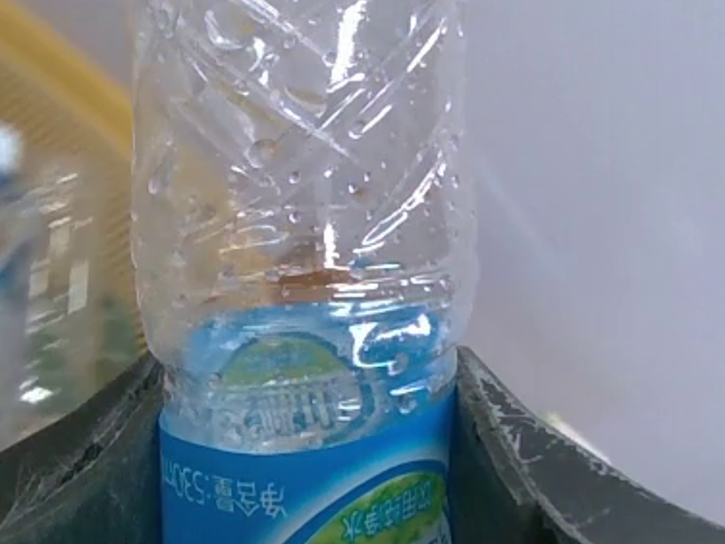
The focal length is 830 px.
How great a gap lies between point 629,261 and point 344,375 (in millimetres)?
550

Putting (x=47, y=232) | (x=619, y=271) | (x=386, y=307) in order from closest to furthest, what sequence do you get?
(x=386, y=307) < (x=47, y=232) < (x=619, y=271)

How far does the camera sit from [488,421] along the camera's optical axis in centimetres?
10.4

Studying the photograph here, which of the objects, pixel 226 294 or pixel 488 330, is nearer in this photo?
pixel 226 294

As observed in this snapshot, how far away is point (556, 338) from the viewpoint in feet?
2.277

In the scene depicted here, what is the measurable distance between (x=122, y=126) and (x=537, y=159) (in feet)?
0.878

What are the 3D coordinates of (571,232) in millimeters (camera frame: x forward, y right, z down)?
(587, 148, -29)

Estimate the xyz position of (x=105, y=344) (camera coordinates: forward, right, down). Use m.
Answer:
(0.393, -0.121, 0.034)

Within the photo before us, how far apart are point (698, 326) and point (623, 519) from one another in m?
0.680

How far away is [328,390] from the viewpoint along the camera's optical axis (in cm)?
10.9

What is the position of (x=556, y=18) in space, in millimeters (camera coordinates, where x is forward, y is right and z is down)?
(452, 107, -140)

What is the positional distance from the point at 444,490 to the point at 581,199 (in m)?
0.472

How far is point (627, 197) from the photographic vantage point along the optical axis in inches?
22.33

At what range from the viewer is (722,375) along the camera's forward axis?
2.529 feet

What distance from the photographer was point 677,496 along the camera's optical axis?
984 mm

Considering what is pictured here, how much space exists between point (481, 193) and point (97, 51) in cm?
25.8

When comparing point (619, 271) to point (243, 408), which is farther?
point (619, 271)

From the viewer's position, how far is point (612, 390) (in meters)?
0.772

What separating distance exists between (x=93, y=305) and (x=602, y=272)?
0.399m

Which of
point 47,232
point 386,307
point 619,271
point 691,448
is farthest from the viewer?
point 691,448

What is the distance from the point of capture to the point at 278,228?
0.124 m

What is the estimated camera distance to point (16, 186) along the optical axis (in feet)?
1.063

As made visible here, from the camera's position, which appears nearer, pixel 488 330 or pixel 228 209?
pixel 228 209
